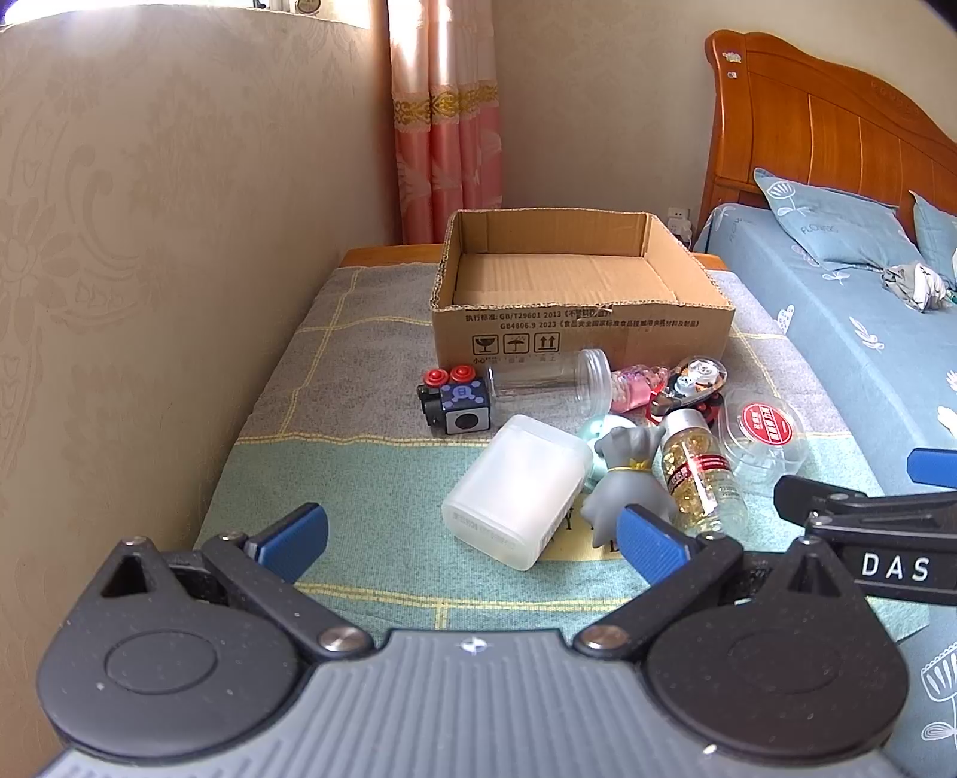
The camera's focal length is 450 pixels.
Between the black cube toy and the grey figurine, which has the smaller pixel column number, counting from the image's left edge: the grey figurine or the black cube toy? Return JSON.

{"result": "the black cube toy"}

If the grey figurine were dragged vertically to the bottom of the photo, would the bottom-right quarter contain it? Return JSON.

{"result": "yes"}

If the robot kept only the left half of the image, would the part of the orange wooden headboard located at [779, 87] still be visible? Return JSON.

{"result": "no"}

